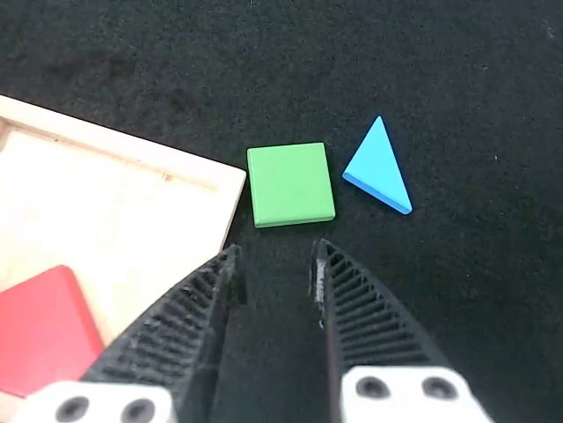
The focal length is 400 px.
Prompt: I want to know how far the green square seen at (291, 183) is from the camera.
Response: Roughly 17.6 cm from the viewpoint.

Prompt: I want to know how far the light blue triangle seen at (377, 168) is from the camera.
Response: Roughly 18.1 cm from the viewpoint.

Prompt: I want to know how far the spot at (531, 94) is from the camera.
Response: Roughly 20.7 cm from the viewpoint.

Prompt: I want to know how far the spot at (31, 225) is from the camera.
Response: Roughly 17.4 cm from the viewpoint.

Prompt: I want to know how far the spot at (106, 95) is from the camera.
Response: Roughly 19.4 cm from the viewpoint.

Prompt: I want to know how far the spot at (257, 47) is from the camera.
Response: Roughly 20.7 cm from the viewpoint.

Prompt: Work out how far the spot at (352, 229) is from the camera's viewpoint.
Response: 18.1 cm, roughly.

